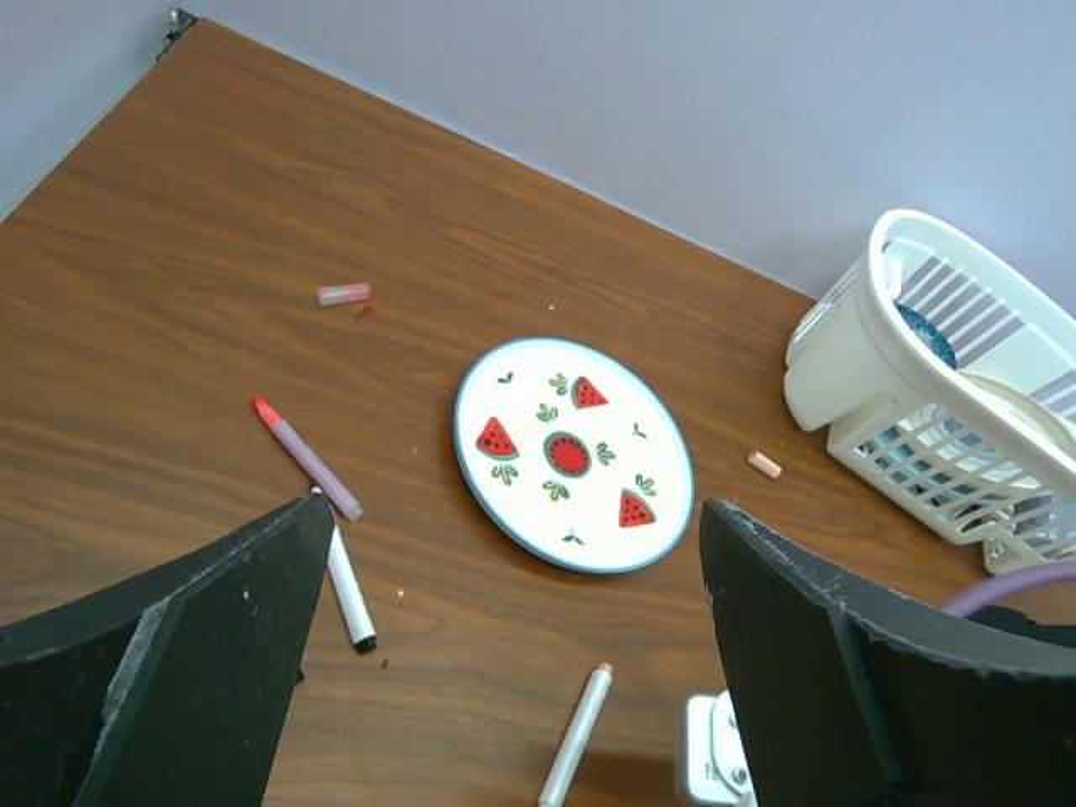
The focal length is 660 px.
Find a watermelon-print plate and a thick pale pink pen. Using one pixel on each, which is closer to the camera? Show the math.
Watermelon-print plate: pixel (569, 446), depth ≈ 51.7 cm
Thick pale pink pen: pixel (281, 429), depth ≈ 41.8 cm
Depths: 41.8 < 51.7
Closer to the camera: thick pale pink pen
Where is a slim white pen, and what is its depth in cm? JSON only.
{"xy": [574, 743], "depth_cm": 39.1}
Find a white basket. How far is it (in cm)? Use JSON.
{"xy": [969, 446], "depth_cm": 58.3}
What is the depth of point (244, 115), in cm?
57.4
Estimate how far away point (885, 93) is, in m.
0.65
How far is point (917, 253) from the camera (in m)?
0.76
